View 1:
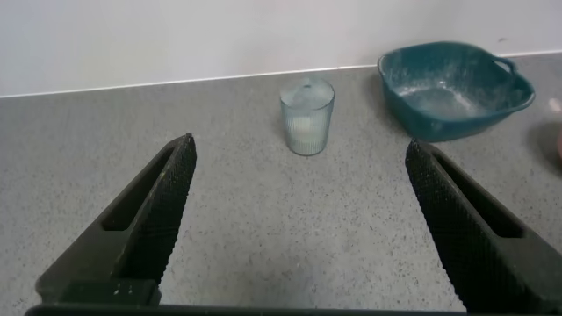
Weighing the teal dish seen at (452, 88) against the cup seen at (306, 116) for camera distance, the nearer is the cup.
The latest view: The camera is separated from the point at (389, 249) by 372 millimeters.
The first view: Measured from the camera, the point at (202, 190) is 461 millimeters away.
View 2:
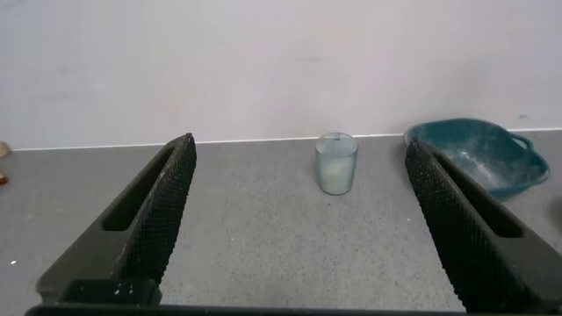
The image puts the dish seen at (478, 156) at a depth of 607 millimeters.
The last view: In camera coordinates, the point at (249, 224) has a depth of 563 millimeters.
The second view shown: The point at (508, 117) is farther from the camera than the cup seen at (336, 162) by 135 millimeters.
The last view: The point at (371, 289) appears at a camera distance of 437 millimeters.
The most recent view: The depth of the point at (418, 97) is 669 millimeters.
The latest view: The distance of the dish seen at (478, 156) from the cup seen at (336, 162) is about 332 millimeters.
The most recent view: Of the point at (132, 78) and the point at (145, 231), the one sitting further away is the point at (132, 78).
